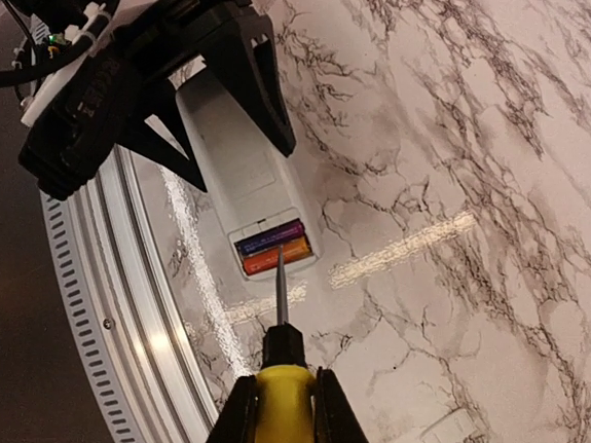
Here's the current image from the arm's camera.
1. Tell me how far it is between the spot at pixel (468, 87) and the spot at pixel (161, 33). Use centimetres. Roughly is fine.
Approx. 30 cm.
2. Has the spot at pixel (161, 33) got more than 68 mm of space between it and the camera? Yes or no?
Yes.
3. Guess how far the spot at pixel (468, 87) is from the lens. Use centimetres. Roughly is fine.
Approx. 32 cm.
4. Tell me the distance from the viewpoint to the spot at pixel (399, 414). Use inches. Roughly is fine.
Approx. 11 in.
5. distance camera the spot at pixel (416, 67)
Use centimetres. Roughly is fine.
Approx. 32 cm.
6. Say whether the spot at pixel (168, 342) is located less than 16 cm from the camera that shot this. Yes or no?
No.
